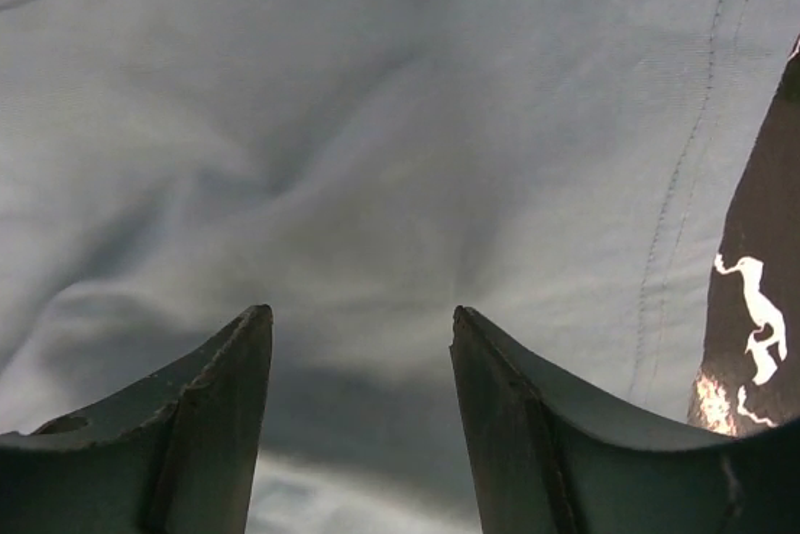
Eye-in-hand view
**Question:** How far away along the pointing direction is the cloth at <365, 126> from the gripper fingertips? Give it in centimeters.
**Answer:** Approx. 4.5 cm.

